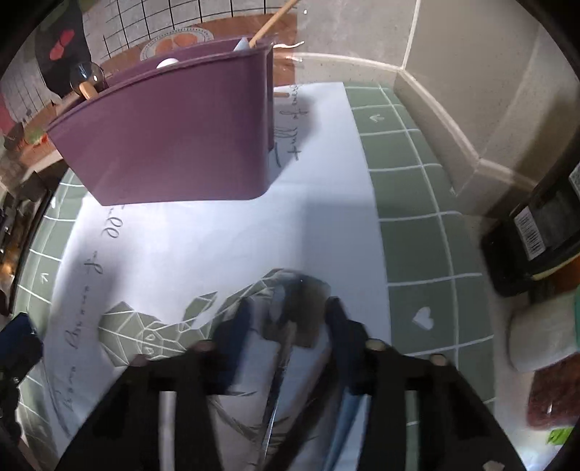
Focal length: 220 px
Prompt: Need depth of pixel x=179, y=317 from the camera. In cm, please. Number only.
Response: 12.5

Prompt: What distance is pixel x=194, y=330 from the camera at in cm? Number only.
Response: 12.2

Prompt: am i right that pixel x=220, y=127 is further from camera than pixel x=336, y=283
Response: nope

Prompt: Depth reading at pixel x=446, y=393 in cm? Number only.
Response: 4.8

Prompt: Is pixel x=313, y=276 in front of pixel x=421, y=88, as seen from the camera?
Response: yep

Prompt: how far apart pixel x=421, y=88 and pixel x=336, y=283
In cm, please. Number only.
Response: 24.8

